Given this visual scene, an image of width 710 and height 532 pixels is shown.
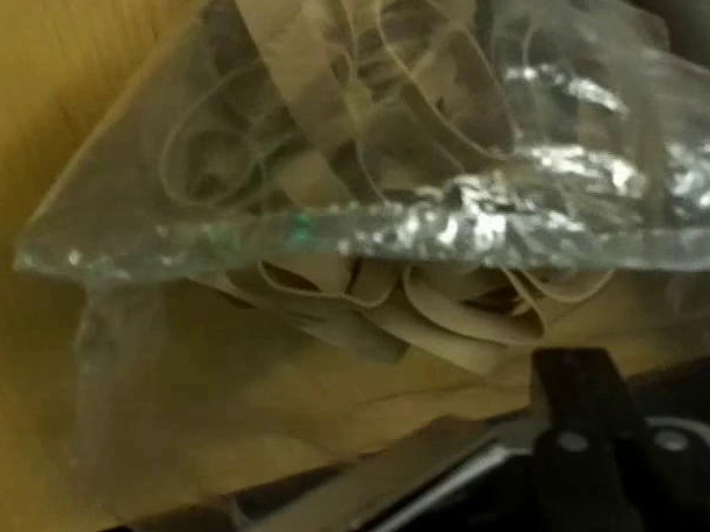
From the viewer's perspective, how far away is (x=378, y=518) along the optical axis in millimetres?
104

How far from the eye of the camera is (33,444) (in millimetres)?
401

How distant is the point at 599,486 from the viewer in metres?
0.104

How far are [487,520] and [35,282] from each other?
0.981 feet

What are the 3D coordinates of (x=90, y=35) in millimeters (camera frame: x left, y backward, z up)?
(98, -334, 85)

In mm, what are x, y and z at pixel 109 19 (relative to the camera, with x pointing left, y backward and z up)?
(90, -333, 91)

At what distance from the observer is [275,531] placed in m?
0.104

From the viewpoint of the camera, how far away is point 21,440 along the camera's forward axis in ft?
1.310

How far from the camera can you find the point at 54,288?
1.220ft

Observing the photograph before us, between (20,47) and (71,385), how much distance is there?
14.6cm

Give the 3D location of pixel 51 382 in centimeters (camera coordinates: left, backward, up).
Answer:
(13.4, -38.9, -5.2)

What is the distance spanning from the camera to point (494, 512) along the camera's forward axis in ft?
0.375

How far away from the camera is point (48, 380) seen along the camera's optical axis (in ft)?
1.276

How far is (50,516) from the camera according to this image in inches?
16.49
